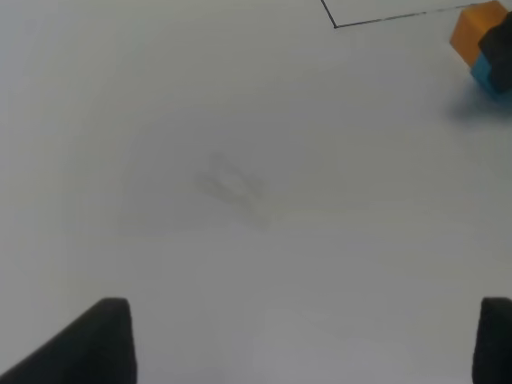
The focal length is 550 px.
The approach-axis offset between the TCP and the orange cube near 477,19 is 39.3 centimeters.
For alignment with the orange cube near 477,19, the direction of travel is right.
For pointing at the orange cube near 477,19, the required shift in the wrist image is up.
